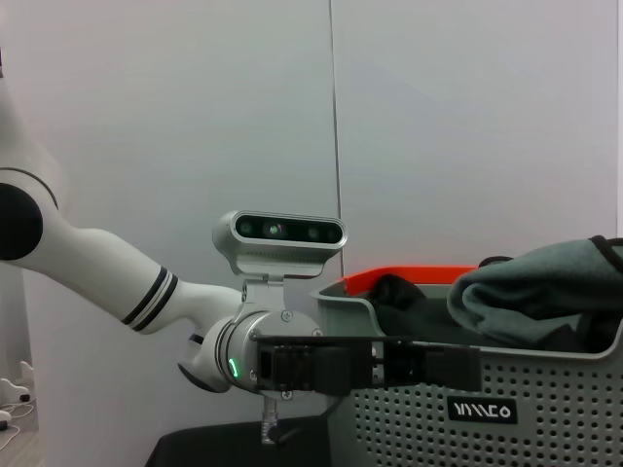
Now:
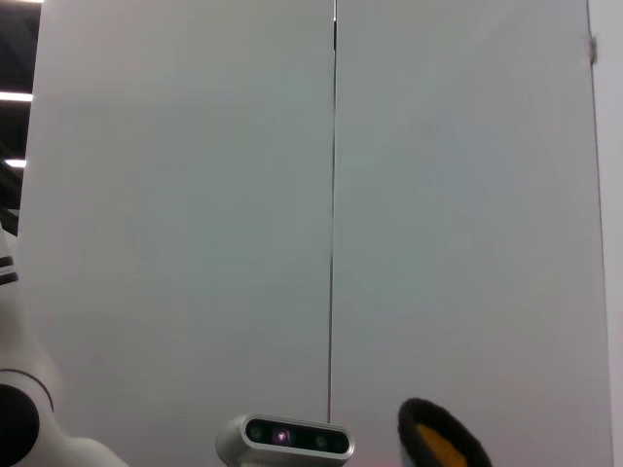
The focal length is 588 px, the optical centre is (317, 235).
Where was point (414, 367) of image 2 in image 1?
[420, 164]
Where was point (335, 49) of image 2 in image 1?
out of view
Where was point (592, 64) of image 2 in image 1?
out of view
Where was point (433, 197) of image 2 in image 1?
out of view
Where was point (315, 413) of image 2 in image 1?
[326, 214]
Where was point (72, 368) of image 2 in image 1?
[83, 185]
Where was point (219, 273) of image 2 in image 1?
[216, 82]
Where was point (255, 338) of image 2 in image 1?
[260, 146]
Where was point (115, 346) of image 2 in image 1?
[122, 162]
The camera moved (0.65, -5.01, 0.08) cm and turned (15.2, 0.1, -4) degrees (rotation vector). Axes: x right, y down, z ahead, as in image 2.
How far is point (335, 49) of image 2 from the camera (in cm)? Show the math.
In image 1: out of view, so can't triangulate
Estimated depth ≈ 87.2 cm
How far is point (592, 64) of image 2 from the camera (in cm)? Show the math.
In image 1: out of view, so can't triangulate
Estimated depth ≈ 91.1 cm
